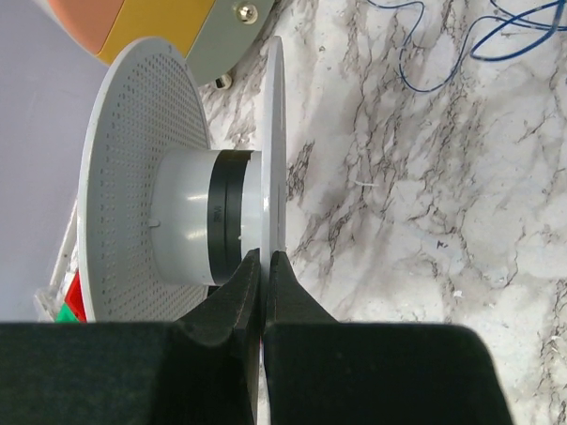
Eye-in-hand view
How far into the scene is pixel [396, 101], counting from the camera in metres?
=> roughly 0.365 m
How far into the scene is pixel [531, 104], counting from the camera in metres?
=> roughly 0.309 m
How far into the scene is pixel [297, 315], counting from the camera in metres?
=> roughly 0.083 m
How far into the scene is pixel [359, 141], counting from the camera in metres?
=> roughly 0.383 m
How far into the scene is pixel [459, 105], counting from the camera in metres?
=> roughly 0.337 m
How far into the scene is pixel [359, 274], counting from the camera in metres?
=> roughly 0.377 m
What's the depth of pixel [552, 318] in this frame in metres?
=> roughly 0.296 m
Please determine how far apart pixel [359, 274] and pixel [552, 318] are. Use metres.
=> roughly 0.165 m
